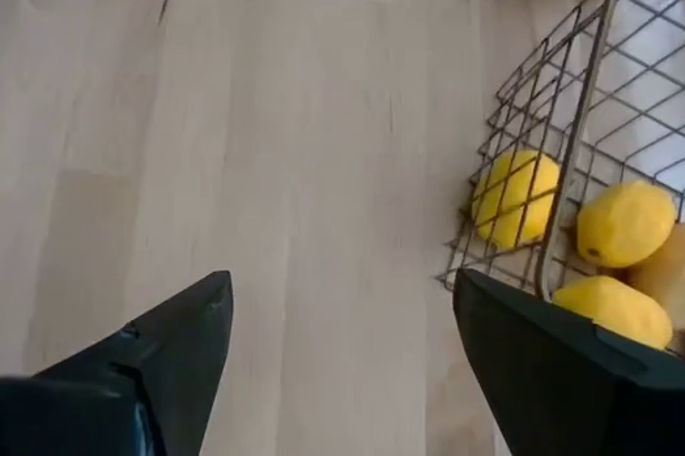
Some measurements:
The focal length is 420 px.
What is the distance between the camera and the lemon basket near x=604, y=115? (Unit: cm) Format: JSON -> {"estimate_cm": 34.5}
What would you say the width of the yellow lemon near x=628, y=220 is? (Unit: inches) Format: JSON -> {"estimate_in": 2.7}
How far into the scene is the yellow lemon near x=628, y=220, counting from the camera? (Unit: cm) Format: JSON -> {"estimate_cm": 27.6}
